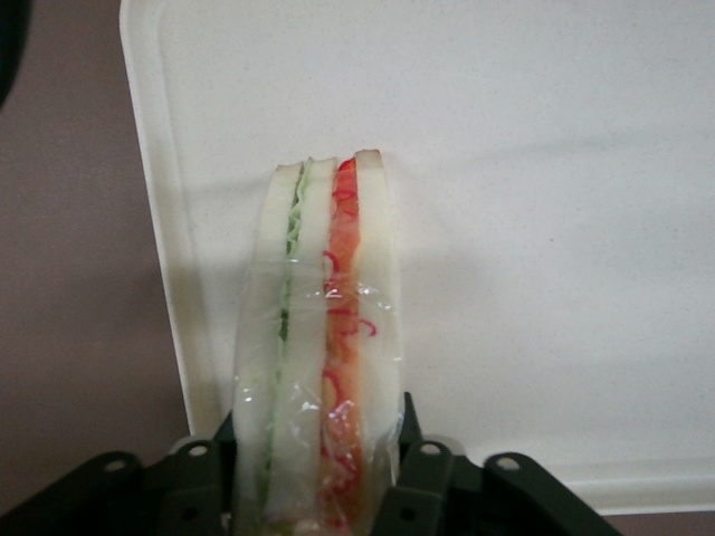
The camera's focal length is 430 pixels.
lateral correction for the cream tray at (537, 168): right
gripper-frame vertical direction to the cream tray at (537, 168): up
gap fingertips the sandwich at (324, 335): 4.5 cm
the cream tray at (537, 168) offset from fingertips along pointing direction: 4.2 cm
